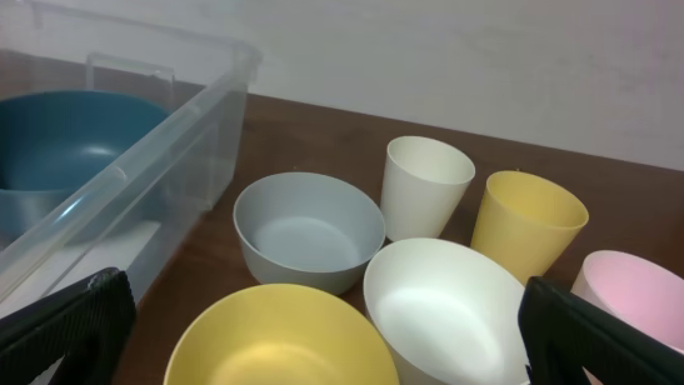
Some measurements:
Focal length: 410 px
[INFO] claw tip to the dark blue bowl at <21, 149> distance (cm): 36.9
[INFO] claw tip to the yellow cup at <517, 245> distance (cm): 26.1
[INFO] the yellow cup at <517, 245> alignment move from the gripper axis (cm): right by 14.8; down by 11.6
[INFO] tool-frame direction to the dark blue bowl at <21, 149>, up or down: down
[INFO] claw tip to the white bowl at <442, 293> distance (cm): 25.4
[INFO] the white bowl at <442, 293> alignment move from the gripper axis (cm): right by 9.5; down by 15.8
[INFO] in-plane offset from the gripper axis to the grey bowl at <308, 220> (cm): left by 1.3; down by 14.0
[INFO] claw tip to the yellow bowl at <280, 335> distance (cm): 18.8
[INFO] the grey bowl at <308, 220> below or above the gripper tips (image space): above
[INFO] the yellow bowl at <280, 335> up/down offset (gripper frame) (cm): down by 14.3
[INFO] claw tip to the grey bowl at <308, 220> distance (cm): 28.7
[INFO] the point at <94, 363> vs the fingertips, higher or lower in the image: lower
